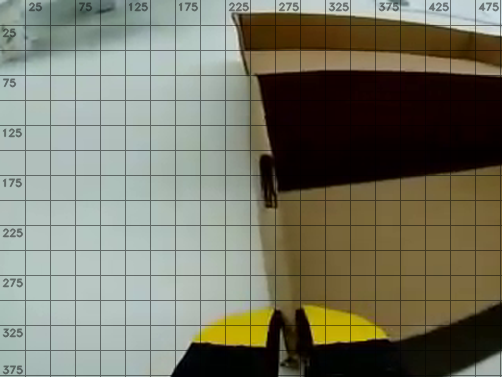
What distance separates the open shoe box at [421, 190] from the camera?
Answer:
It's roughly 24.3 centimetres from the lens.
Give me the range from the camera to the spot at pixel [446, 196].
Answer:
I'd say 23.8 centimetres.
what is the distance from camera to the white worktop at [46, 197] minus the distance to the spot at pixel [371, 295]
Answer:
Something like 5.1 centimetres.
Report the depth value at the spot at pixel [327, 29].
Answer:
31.3 centimetres.
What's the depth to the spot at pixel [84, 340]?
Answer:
Estimated at 18.6 centimetres.
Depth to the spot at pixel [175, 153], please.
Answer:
The depth is 27.3 centimetres.
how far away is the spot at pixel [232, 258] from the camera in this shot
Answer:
Roughly 22.1 centimetres from the viewpoint.
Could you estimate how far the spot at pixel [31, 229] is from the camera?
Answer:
Its depth is about 23.2 centimetres.
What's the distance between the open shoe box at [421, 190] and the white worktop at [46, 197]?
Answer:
About 31.8 centimetres, straight-line.
